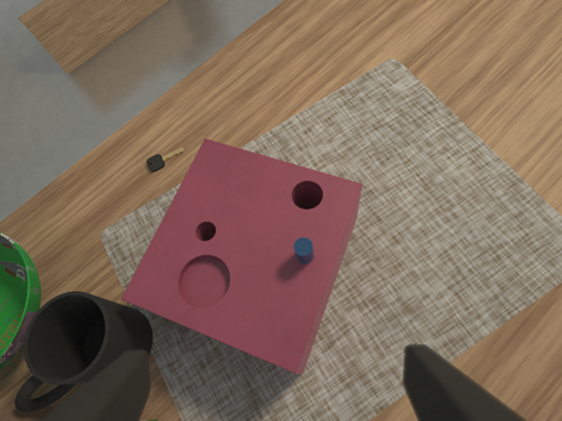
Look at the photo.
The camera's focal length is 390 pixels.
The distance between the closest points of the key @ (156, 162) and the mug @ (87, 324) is 14.7 centimetres.
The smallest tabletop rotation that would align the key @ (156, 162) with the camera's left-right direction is 27°.
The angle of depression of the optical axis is 67°.
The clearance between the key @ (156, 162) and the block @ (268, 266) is 6.1 centimetres.
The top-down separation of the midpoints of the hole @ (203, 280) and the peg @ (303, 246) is 8.0 centimetres.
